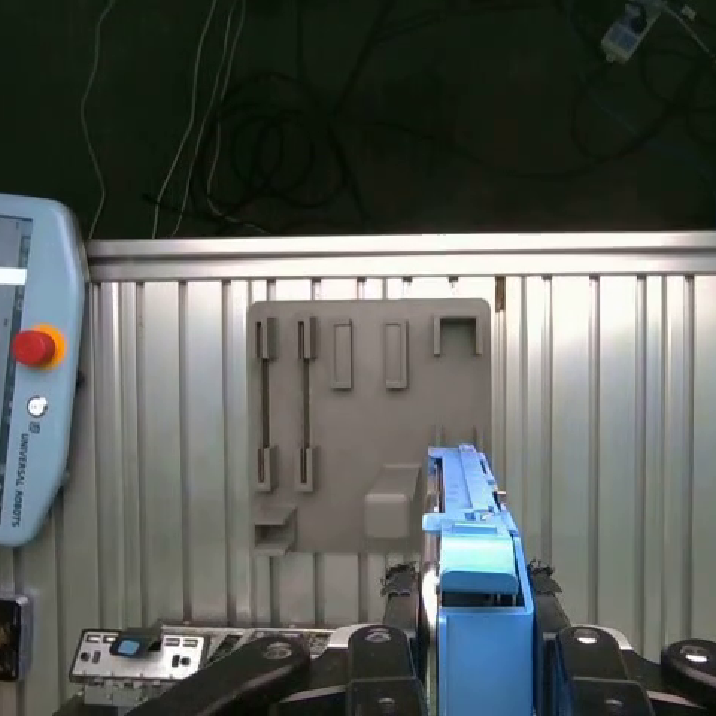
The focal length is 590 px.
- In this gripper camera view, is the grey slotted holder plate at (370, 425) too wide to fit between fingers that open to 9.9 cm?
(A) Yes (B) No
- (A) Yes
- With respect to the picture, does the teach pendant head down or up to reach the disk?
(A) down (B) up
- (A) down
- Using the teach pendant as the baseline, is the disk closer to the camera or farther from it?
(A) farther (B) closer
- (B) closer
